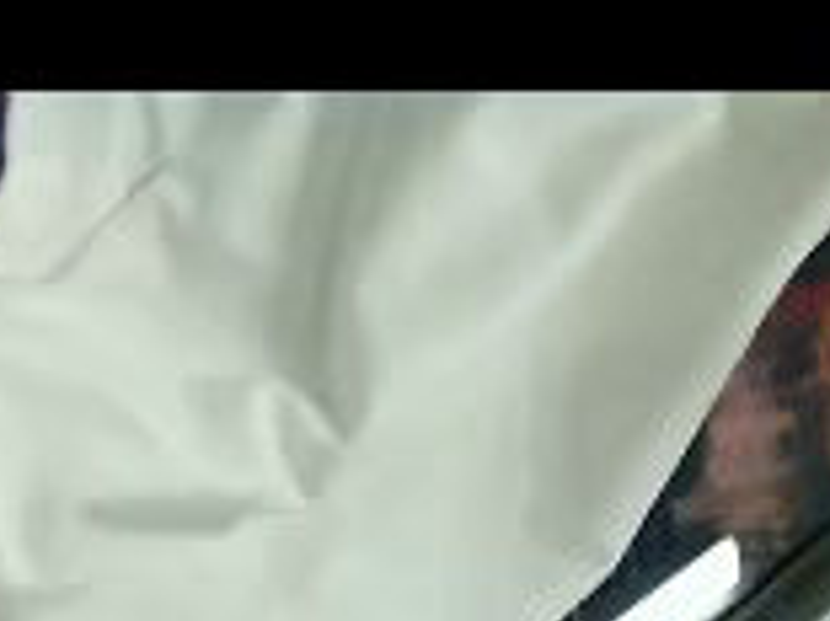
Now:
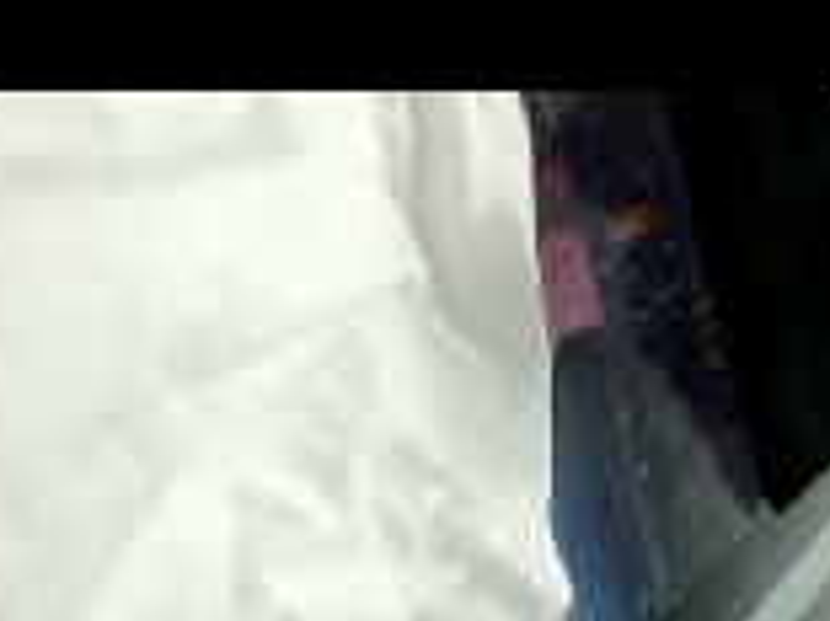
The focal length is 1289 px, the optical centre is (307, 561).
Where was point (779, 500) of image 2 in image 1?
out of view
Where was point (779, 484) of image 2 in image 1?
out of view
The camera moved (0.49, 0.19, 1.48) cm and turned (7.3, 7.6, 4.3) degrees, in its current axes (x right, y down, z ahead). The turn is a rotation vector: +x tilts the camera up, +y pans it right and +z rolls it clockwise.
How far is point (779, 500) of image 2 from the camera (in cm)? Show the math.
In image 1: out of view, so can't triangulate
Depth ≈ 83.5 cm
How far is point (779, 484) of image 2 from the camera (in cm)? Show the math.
In image 1: out of view, so can't triangulate
Depth ≈ 83.1 cm
